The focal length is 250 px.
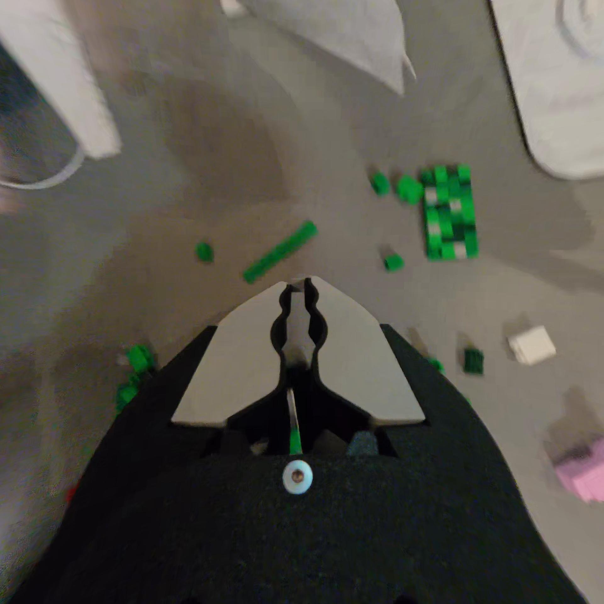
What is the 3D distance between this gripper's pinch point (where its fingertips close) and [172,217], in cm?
12.5

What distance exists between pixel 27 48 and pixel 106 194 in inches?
4.24

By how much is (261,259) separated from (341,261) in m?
0.06

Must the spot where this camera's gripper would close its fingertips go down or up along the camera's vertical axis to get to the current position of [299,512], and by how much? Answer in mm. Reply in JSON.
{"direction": "down", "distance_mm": 47}

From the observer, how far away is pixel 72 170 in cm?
20.5

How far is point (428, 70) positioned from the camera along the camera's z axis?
0.647 feet

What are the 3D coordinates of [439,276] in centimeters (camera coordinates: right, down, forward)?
(9.8, -1.8, 18.1)

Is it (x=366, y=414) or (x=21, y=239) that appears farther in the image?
(x=21, y=239)

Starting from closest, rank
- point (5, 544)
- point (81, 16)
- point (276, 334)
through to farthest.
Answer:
point (276, 334), point (5, 544), point (81, 16)

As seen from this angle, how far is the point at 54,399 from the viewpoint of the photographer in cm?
18.6

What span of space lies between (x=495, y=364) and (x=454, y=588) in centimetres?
17.4

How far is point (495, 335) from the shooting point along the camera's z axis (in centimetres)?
17.5

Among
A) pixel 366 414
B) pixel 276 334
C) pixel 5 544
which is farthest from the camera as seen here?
pixel 5 544

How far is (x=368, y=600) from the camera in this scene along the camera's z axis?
37 millimetres

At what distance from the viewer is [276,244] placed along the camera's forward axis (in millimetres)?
190

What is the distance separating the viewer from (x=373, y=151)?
0.19m

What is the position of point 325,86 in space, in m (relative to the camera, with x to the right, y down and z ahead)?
(0.019, -0.170, 0.201)

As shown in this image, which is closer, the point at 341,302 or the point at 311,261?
the point at 341,302

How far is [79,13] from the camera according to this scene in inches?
8.63

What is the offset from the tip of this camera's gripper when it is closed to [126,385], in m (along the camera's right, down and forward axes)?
(-0.125, 0.070, 0.038)

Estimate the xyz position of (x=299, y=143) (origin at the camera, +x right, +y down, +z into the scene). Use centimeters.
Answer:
(-0.2, -12.3, 19.7)

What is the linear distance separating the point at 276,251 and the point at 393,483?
15.8 centimetres

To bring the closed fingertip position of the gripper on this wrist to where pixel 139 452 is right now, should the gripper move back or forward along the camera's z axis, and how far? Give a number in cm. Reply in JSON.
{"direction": "back", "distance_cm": 8.7}

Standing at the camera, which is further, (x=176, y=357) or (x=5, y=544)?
(x=5, y=544)

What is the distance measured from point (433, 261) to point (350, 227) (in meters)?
0.06

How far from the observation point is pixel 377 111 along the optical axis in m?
0.20

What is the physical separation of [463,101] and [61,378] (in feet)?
1.20
